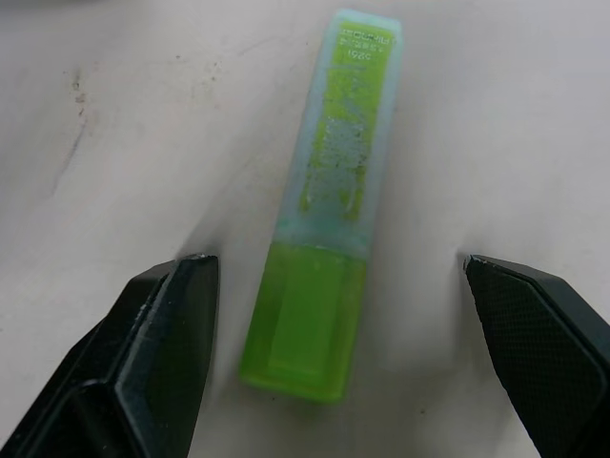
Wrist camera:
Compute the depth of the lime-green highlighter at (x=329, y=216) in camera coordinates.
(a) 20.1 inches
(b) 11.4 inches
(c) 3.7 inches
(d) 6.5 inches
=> c
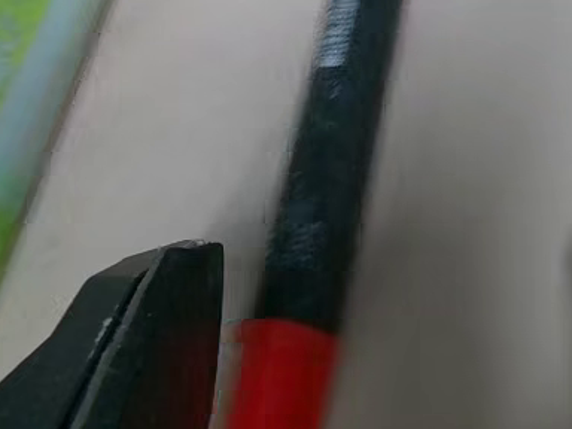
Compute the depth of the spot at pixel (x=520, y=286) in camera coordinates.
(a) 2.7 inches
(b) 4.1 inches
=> b
